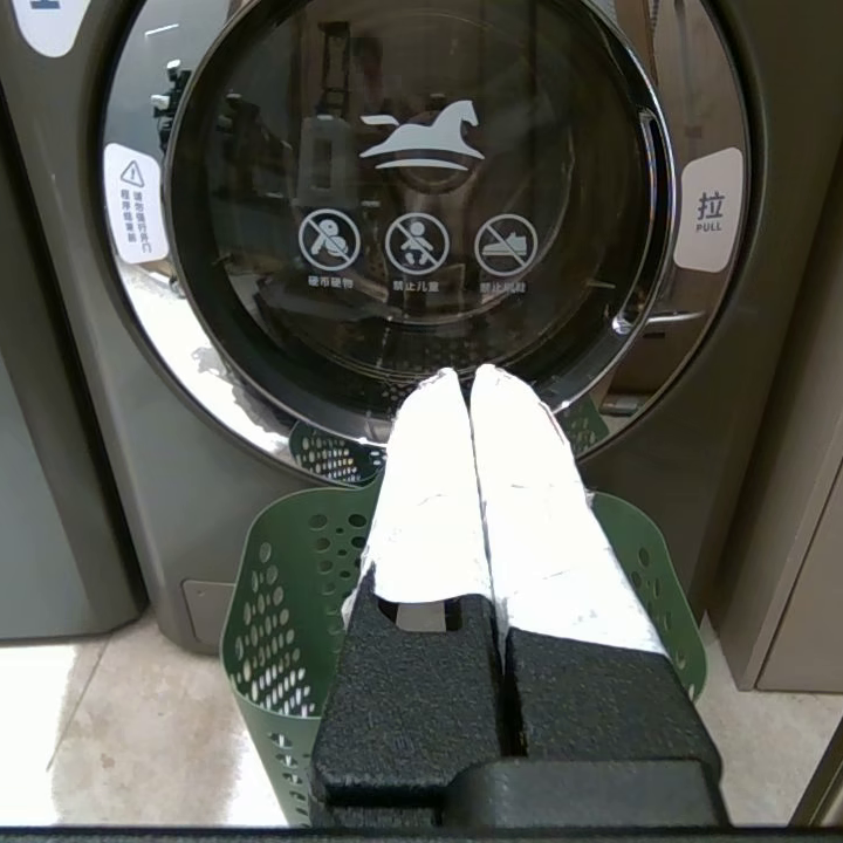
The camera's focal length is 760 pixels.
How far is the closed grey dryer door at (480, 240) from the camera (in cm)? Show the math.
True span ≈ 52.2 cm
Opposite edges: (105, 240), (738, 240)
Apparent span = 738 - 105 = 633 px
Distance from the camera = focal length · true span / apparent span = 760 · 52.2 / 633 = 62.7 cm
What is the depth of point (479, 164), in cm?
59.2
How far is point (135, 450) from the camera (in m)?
0.768
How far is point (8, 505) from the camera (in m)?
0.835
